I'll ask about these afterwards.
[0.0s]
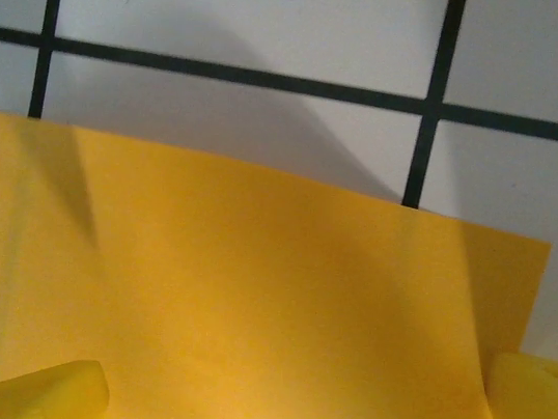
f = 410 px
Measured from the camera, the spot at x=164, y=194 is 10.4 centimeters away.
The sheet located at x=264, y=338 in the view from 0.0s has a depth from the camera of 10.0 centimeters.
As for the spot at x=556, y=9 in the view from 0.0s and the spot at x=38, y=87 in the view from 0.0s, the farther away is the spot at x=38, y=87 in the view from 0.0s.
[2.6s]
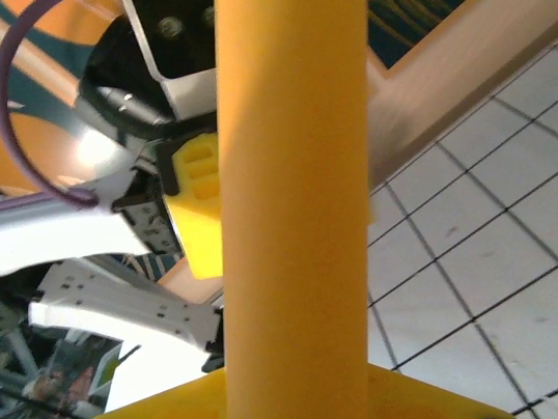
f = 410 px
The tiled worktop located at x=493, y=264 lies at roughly 44.5 centimeters from the camera.
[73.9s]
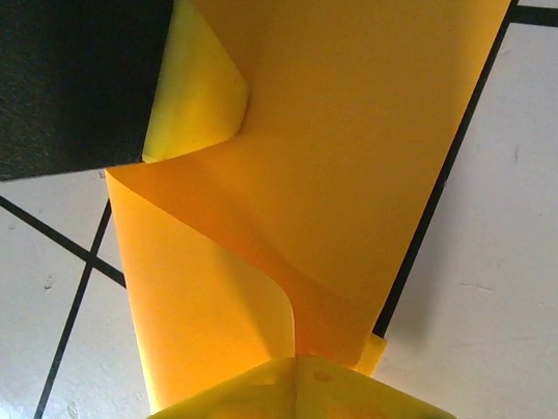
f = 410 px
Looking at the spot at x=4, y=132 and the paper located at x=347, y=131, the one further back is the paper located at x=347, y=131.
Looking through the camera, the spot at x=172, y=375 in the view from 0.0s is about 10.4 centimeters away.
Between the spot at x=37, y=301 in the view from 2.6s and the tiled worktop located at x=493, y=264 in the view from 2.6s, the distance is 48.0 centimeters.
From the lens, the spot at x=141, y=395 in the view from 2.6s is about 83.7 centimeters away.
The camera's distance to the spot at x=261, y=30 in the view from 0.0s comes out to 10.0 centimeters.
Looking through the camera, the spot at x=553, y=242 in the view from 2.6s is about 41.0 centimeters away.
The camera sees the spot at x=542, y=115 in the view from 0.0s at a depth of 9.0 centimeters.
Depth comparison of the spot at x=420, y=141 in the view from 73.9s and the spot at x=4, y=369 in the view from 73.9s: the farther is the spot at x=4, y=369 in the view from 73.9s.
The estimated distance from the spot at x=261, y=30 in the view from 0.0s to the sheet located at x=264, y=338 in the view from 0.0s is 7.5 centimeters.
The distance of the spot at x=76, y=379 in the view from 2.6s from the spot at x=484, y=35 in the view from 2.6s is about 317.9 centimeters.
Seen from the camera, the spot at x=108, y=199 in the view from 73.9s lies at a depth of 14.4 centimeters.
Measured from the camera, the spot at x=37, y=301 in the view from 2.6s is 40.5 centimeters away.
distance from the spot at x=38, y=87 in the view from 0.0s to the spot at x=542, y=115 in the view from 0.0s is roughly 12.4 centimeters
